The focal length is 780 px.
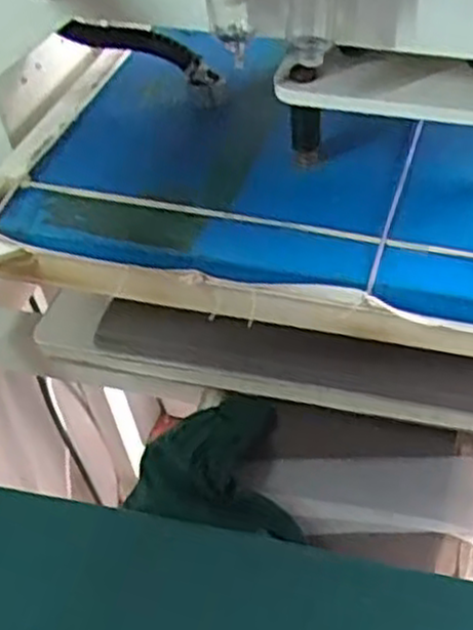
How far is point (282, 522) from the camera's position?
0.580m

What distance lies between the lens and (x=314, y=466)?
64.9cm

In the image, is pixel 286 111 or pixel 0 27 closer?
pixel 286 111

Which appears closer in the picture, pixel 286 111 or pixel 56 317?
pixel 286 111

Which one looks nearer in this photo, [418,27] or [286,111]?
[418,27]

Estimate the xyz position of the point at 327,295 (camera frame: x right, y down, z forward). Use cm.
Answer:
(6.0, -1.2, 51.0)

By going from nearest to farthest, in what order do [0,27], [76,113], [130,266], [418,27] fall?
[418,27]
[130,266]
[0,27]
[76,113]

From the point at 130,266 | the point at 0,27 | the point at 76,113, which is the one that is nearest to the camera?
the point at 130,266

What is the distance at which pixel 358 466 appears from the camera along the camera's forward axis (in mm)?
646

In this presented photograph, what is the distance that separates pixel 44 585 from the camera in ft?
1.627

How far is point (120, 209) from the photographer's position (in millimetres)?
578

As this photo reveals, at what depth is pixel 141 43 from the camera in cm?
64.9

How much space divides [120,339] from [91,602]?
0.779ft

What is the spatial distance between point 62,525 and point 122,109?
34.8 centimetres

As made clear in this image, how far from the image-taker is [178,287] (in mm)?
556

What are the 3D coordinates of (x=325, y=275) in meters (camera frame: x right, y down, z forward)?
(0.059, -0.025, 0.508)

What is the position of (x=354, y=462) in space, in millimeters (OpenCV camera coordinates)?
(100, 126, 649)

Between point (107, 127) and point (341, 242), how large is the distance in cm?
25.8

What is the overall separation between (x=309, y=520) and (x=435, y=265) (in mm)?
231

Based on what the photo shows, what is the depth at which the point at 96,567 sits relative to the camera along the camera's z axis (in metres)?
0.499

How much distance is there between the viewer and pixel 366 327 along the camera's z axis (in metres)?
0.521

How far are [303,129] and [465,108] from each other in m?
0.126

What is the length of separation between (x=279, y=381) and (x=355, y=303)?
5.74 inches
